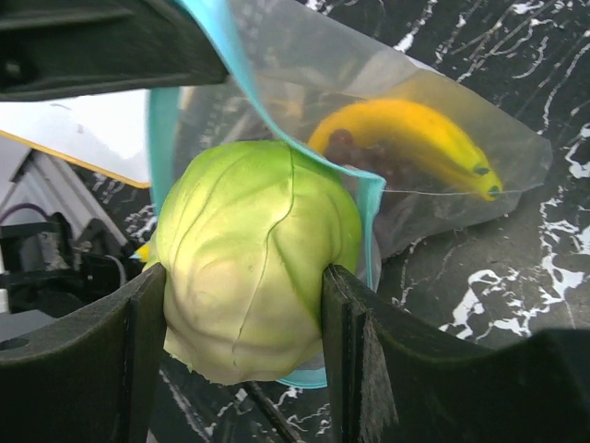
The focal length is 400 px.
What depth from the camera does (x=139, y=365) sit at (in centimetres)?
9.9

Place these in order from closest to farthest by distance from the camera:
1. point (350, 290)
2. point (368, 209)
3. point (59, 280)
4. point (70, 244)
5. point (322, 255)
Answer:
point (350, 290)
point (322, 255)
point (368, 209)
point (59, 280)
point (70, 244)

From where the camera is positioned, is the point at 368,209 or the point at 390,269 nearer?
the point at 368,209

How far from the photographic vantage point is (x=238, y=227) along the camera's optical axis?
0.419ft

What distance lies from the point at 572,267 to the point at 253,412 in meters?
0.295

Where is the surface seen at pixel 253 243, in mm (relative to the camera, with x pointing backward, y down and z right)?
(-125, 7, -13)

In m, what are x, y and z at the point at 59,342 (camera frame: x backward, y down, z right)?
(-0.071, 0.022, -0.044)

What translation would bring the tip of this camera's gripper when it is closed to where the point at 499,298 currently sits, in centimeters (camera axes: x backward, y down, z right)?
(-16.8, 4.1, 17.5)

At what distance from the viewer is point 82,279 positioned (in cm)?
39.3

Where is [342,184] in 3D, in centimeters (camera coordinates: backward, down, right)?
(-15.5, -1.4, 1.8)

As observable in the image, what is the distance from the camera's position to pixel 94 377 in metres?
0.071

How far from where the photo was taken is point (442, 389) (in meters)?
0.052

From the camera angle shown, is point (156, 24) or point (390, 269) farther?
point (390, 269)

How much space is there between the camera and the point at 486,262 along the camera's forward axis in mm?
325

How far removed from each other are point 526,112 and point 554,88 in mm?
26

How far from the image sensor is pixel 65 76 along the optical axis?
0.138 meters

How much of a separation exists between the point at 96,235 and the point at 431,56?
0.450 meters

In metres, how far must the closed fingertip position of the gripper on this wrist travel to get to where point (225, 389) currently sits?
0.296

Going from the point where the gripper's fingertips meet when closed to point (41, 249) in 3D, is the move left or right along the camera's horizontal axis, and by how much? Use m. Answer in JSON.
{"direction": "left", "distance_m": 0.227}

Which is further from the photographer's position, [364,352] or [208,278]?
[208,278]

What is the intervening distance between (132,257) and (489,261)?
389 millimetres

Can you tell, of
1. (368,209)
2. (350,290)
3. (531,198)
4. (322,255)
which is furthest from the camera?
(531,198)

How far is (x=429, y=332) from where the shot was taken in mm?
82

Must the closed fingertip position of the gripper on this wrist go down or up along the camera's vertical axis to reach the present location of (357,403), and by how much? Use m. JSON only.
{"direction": "down", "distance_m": 0.022}

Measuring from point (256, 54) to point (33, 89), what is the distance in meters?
0.080

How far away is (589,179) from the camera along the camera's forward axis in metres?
0.309

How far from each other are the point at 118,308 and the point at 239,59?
0.089m
